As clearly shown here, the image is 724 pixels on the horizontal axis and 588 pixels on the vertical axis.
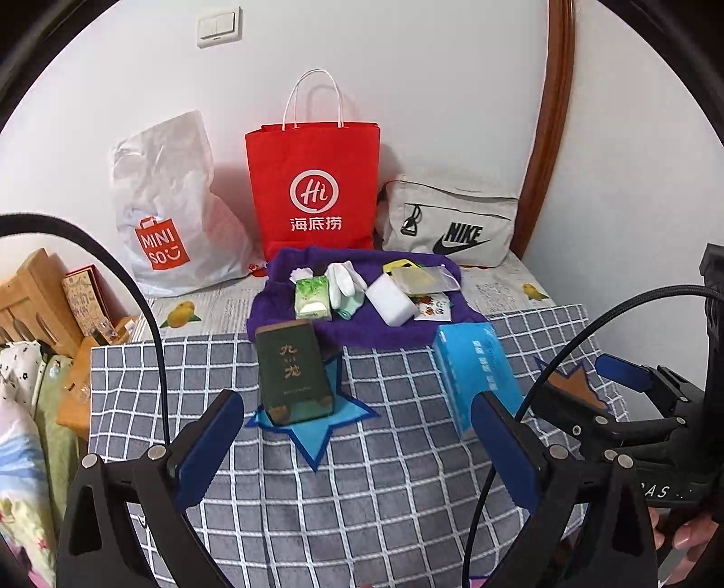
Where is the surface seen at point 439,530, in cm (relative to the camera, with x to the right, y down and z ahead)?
(9.3, 24.7, 23.6)

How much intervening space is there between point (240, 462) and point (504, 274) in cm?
64.0

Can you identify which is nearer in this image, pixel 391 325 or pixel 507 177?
pixel 391 325

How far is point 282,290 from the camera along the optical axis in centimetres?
45.2

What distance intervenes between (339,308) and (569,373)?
43.6cm

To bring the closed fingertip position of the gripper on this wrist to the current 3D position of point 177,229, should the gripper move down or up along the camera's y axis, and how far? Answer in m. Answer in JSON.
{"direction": "up", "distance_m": 0.167}

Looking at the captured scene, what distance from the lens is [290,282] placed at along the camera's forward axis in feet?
1.638

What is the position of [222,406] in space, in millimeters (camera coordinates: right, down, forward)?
(-50, 34, 91)

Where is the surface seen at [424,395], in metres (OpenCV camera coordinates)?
(0.094, 0.113, 0.368)

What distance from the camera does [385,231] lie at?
563mm

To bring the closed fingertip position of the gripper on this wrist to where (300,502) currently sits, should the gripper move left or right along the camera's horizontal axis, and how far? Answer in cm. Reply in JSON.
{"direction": "left", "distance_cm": 6.4}

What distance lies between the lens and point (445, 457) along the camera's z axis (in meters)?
0.300

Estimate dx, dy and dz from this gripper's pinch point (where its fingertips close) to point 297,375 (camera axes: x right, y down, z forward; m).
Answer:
(-0.068, 0.036, 0.178)

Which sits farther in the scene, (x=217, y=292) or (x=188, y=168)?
(x=217, y=292)

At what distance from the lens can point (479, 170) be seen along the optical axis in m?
0.608

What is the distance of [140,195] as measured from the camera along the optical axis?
0.297 meters

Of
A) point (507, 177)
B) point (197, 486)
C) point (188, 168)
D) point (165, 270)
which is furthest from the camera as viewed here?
point (507, 177)

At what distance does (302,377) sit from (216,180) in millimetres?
478

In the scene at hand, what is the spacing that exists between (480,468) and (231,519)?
30.7 centimetres

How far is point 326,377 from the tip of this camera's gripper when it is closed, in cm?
19.2

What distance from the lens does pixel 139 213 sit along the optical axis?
0.316 metres

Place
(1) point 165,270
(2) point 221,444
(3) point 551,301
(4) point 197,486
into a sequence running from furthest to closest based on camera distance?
1. (3) point 551,301
2. (1) point 165,270
3. (2) point 221,444
4. (4) point 197,486

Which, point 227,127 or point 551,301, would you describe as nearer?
point 227,127

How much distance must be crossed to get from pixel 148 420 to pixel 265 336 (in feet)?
0.737

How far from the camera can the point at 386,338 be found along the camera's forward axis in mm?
405

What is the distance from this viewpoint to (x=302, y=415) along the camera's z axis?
0.317 meters

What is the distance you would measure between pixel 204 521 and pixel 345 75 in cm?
75.5
